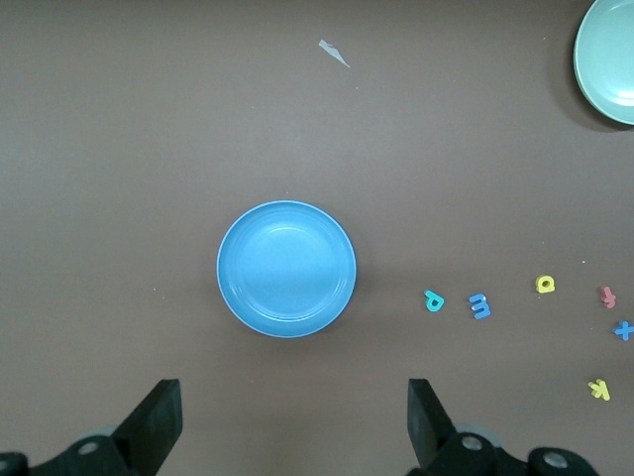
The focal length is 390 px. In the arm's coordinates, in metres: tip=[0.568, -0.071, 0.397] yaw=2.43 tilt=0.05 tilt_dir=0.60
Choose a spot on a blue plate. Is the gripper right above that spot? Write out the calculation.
Blue plate: pixel (287, 265)
Where the gripper would land: (317, 246)
Error right in the image ≈ -0.043 m
Error up in the image ≈ -0.027 m
Image right, in the arm's axes = (cos(yaw), sin(yaw)) = (cos(2.43), sin(2.43)) = (-0.757, 0.653)
Image up, in the arm's axes = (-sin(yaw), cos(yaw)) = (-0.653, -0.757)
Move = error right × image right + error up × image up = -0.043 × (-0.757, 0.653) + (-0.027) × (-0.653, -0.757) = (0.050, -0.008) m
New position = tip + move = (0.568, -0.071) + (0.050, -0.008) = (0.618, -0.079) m
Distance to move = √(0.050² + (-0.008)²) = 0.051 m
Lined up (within 0.02 m)? 0.051 ≥ 0.02, so no
